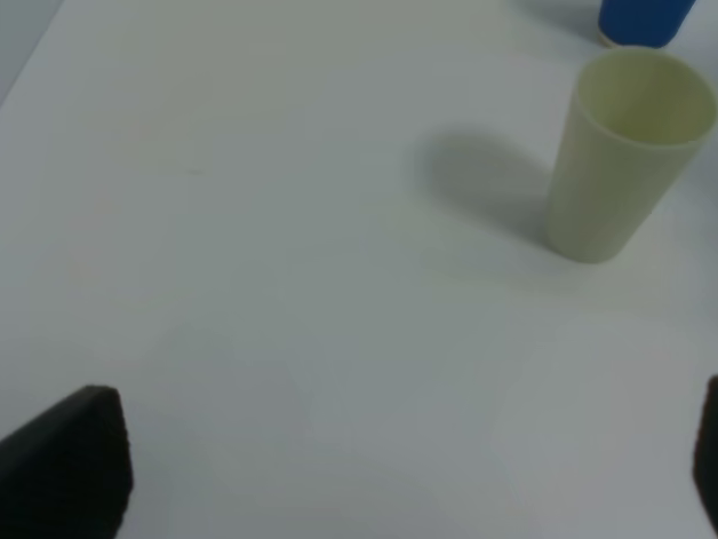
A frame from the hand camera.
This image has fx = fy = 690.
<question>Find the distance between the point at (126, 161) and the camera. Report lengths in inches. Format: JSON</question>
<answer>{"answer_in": 17.8}</answer>
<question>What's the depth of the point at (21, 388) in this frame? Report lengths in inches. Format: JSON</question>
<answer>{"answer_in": 13.7}</answer>
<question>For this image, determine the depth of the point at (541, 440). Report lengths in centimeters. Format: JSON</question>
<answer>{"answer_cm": 34.3}</answer>
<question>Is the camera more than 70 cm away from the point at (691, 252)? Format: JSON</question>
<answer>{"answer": false}</answer>
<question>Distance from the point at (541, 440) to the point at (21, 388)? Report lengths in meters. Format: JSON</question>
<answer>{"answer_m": 0.259}</answer>
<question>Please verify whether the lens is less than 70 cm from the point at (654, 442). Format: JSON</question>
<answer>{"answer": true}</answer>
